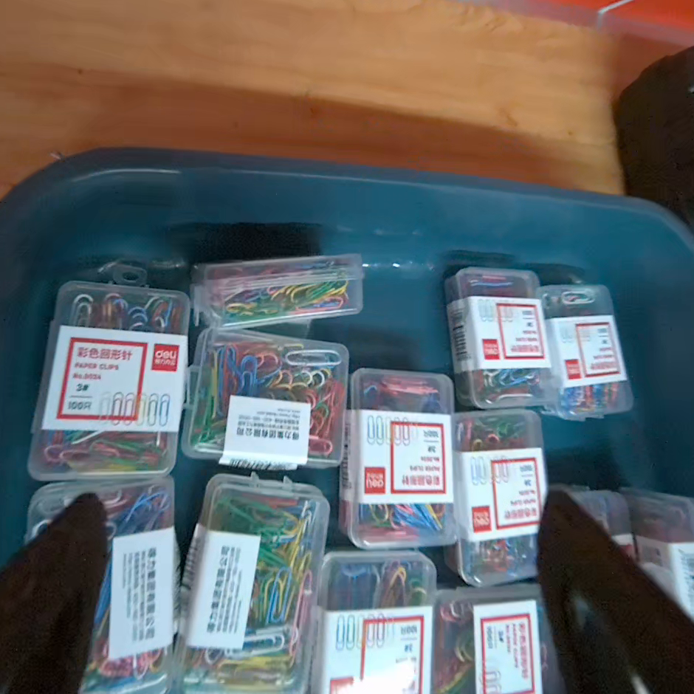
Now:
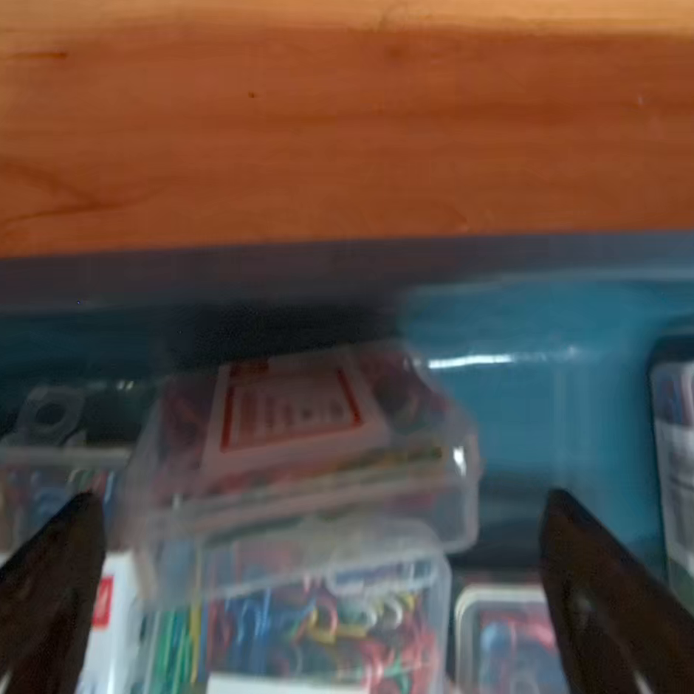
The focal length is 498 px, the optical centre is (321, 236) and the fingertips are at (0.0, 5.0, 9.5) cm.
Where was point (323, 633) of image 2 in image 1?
[285, 385]
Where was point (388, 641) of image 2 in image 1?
[318, 391]
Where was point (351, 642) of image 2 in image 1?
[300, 389]
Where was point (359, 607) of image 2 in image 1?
[303, 374]
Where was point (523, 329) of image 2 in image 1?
[383, 251]
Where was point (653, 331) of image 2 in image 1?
[444, 261]
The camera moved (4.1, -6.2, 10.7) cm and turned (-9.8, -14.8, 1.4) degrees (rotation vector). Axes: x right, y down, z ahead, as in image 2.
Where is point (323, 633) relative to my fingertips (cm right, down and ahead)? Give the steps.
Same point in image 1: (285, 385)
Lens distortion: small
Without the rotation = (285, 385) rotated by (9.8, 14.8, -1.4) degrees = (417, 296)
Shift in y = 296 - 633 = -337 px
Pixels from centre = 296 - 236 = 60 px
Depth = (focal length * move down - pixels from centre * move ahead) / shift = (498 * (-6.2) - 60 * 10.7) / (-337) = (-3087.6 - 642) / (-337) = -3729.6 / (-337) = 11.1 cm
Right of the camera: about 0.0 cm
Down from the camera: about 8.3 cm
Offset = (right, down, depth) - fingertips = (0.0, 8.3, 11.1) - (0.0, 5.0, 9.5) = (0.0, 3.3, 1.6) cm
Between the fingers? no
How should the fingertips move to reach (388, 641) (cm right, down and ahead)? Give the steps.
Same point in image 1: (318, 391)
Lens distortion: small
Without the rotation = (318, 391) rotated by (9.8, 14.8, -1.4) degrees = (450, 303)
Shift in y = 303 - 641 = -338 px
Pixels from centre = 303 - 236 = 67 px
Depth = (focal length * move down - pixels from centre * move ahead) / shift = (498 * (-6.2) - 67 * 10.7) / (-338) = (-3087.6 - 716.9) / (-338) = -3804.5 / (-338) = 11.3 cm
Right of the camera: about 1.5 cm
Down from the camera: about 8.7 cm
Offset = (right, down, depth) - fingertips = (1.5, 8.7, 11.3) - (0.0, 5.0, 9.5) = (1.5, 3.7, 1.8) cm
Between the fingers? no
